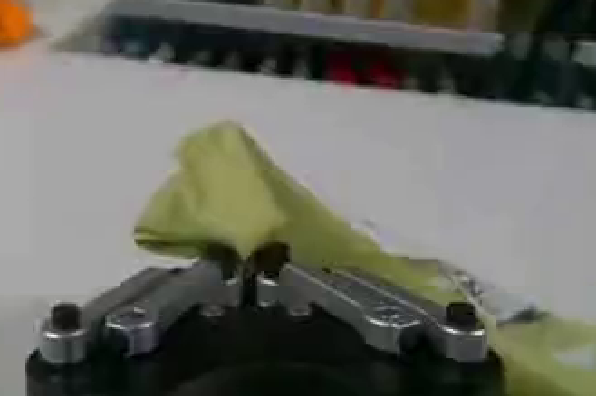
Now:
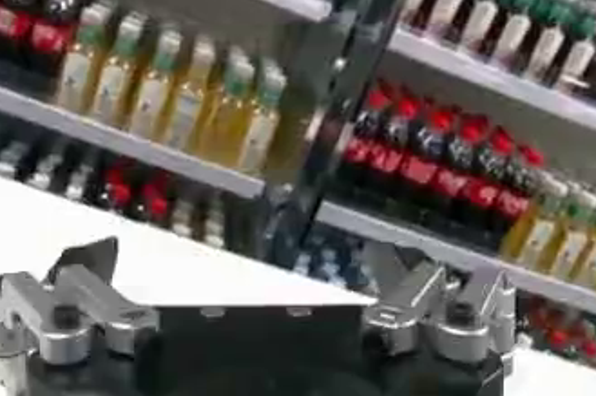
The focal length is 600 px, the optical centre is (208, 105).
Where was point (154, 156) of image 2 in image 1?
[373, 34]
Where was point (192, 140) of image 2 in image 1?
[413, 8]
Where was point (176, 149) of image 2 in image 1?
[396, 21]
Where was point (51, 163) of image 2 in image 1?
[271, 65]
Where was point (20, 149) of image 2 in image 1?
[238, 58]
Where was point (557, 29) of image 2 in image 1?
out of view
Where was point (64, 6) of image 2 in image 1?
out of view
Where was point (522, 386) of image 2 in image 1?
out of view
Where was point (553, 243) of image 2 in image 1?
out of view
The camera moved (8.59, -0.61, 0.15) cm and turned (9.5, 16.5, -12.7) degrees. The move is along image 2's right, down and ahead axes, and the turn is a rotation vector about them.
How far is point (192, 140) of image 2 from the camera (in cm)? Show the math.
Same point in image 1: (413, 8)
Lens distortion: small
Without the rotation = (413, 8) rotated by (-9.5, -16.5, 12.7) degrees = (237, 137)
Parallax in x = 237 - 192 = 45 px
Pixels from centre = 237 - 208 = 29 px
Depth = (focal length * move right - pixels from centre * move ahead) / parallax = (600 * 8.59 - 29 * 0.15) / 45 = (5154 - 4.35) / 45 = 5149.65 / 45 = 114.4 cm
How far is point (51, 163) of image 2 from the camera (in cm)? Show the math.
Same point in image 1: (271, 65)
Lens distortion: small
Without the rotation = (271, 65) rotated by (-9.5, -16.5, 12.7) degrees = (94, 160)
Parallax in x = 94 - 51 = 43 px
Pixels from centre = 94 - 208 = -114 px
Depth = (focal length * move right - pixels from centre * move ahead) / parallax = (600 * 8.59 - (-114) * 0.15) / 43 = (5154 - (-17.1)) / 43 = 5171.1 / 43 = 120.3 cm
